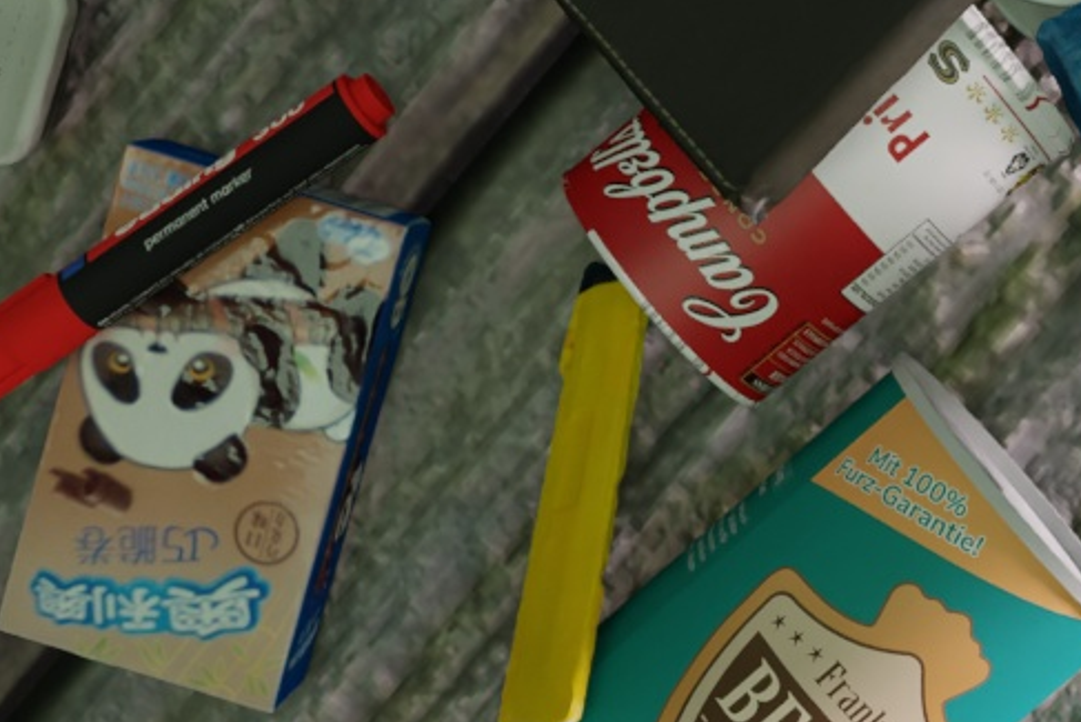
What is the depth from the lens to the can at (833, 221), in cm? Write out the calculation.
Opposite edges: (639, 305), (989, 23)
Actual span across the line of sight ≈ 12.6 cm
Apparent span = √((989 − 639)² + (305 − 23)²) = 449 px
Focal length ≈ 2040 px
Depth = focal length × actual span / apparent span = 2040 × 12.6 / 449 = 57.2 cm
